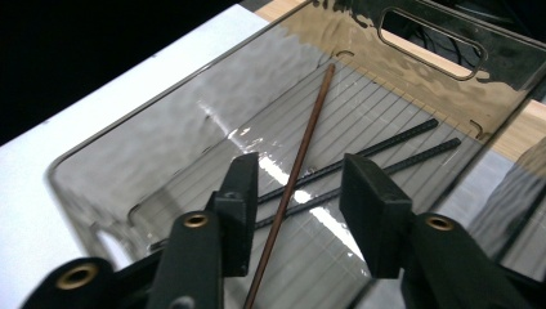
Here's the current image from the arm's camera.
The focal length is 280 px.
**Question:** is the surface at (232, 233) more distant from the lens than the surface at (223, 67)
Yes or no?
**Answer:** no

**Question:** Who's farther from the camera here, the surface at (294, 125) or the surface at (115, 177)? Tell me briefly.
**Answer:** The farther one is the surface at (294, 125).

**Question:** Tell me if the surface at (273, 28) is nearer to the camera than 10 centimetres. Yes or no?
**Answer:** no

